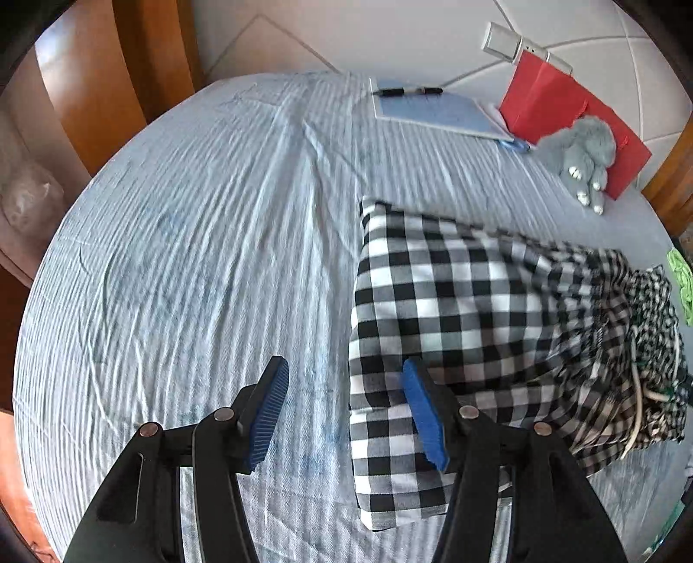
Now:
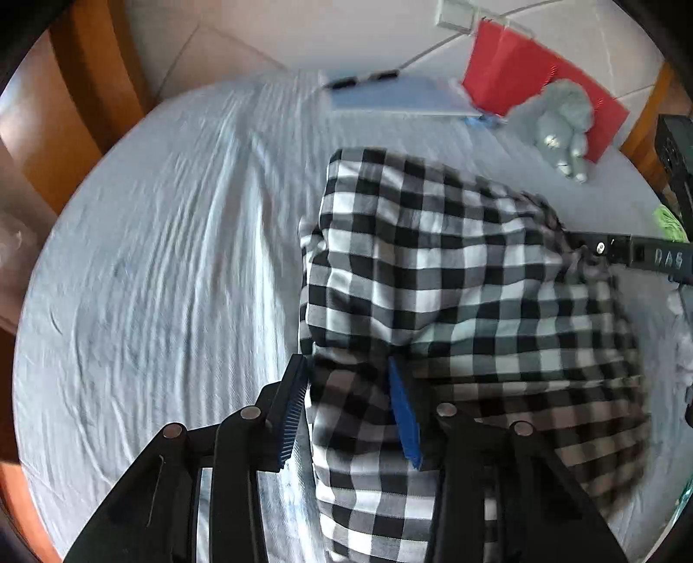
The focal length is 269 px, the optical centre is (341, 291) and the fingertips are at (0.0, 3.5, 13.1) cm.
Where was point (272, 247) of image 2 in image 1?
[322, 225]
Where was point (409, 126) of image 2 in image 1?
[447, 141]
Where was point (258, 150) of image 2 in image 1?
[311, 138]
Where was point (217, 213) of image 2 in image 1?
[270, 186]
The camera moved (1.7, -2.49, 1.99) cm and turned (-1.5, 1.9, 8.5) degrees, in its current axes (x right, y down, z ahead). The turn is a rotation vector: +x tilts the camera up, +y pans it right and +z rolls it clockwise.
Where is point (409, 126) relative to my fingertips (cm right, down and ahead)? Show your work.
In image 1: (447, 141)
Lens distortion: too large to triangulate
Depth by eye ≈ 25.3 cm
Right of the camera ≈ 7.6 cm
Down from the camera ≈ -18.4 cm
From the fingertips = (right, down, depth) - fingertips = (7.6, -18.4, 25.3) - (0.0, 3.5, 13.1) = (7.6, -21.9, 12.2) cm
Would the fingertips close on that exact spot? no
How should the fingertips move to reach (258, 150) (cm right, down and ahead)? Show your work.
In image 1: (311, 138)
Lens distortion: too large to triangulate
Depth by eye ≈ 23.2 cm
Right of the camera ≈ -8.2 cm
Down from the camera ≈ -14.0 cm
From the fingertips = (right, down, depth) - fingertips = (-8.2, -14.0, 23.2) - (0.0, 3.5, 13.1) = (-8.2, -17.5, 10.1) cm
Would the fingertips close on that exact spot? no
